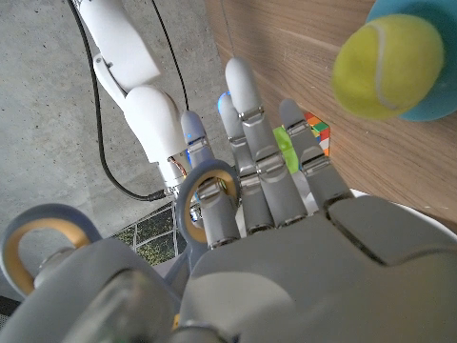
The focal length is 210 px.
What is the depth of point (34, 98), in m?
0.724
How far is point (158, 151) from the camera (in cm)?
32.3
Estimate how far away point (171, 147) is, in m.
0.322
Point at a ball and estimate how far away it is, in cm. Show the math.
Pixel: (390, 57)
Edges: (355, 33), (421, 99)
Size in the image = √((421 - 355)² + (99 - 33)²) = 93 px
Physical size ≈ 6.1 cm
Distance = focal length · physical size / size in the image = 210 · 6.1 / 93 = 13.8 cm
